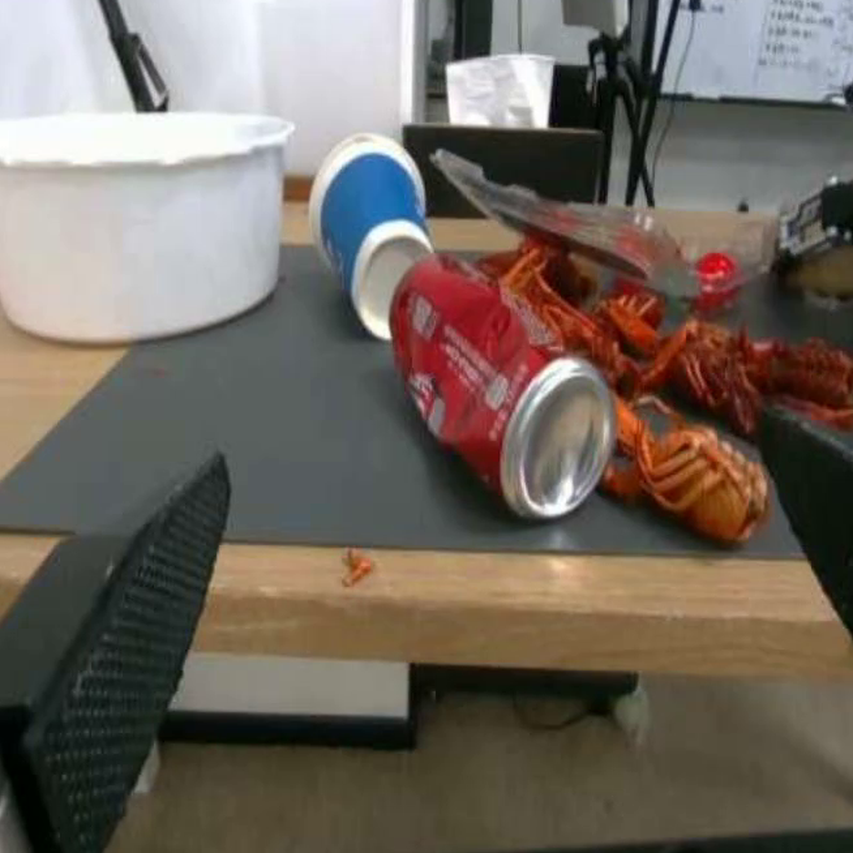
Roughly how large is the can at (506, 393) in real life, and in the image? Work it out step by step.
True size: about 13.9 cm
Endpoints: (397, 288), (598, 481)
Size in the image = sqrt((598 - 397)^2 + (481 - 288)^2) = 279 px
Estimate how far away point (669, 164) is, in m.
2.831
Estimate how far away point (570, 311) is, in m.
0.405
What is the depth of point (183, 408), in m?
0.339
